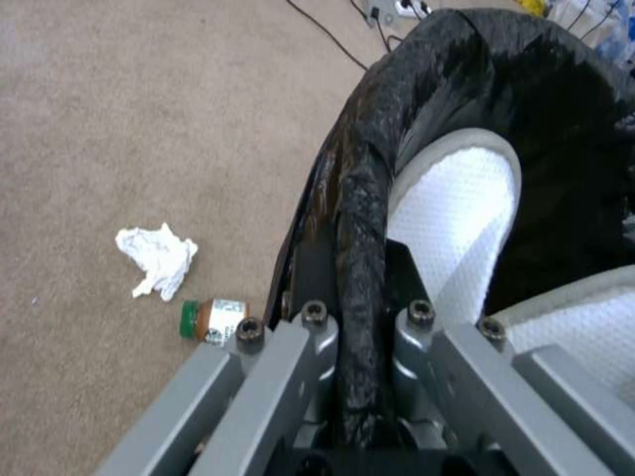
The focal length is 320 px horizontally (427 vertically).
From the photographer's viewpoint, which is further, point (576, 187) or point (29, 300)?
point (29, 300)

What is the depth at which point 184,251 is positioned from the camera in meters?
0.51

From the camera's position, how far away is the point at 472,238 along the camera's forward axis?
18.3cm

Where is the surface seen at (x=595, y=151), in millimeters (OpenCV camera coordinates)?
(151, -34, 173)

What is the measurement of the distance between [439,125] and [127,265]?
49.4cm

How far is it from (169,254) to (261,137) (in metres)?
0.33

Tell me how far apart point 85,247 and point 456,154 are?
1.760 feet

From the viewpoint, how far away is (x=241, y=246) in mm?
579

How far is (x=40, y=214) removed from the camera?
50.0cm

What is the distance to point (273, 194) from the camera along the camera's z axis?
2.189ft

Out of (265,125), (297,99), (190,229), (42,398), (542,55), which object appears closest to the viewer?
(542,55)

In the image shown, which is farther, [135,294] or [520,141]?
[135,294]

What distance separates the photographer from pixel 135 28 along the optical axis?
0.83 meters

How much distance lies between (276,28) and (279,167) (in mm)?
516

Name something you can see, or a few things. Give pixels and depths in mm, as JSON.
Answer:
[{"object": "tissue", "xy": [157, 260], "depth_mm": 494}]

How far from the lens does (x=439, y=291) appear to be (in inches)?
7.28

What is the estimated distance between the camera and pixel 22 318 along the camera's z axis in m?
0.42

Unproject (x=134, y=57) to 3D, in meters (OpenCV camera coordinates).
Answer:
(-0.429, -0.316, 0.765)
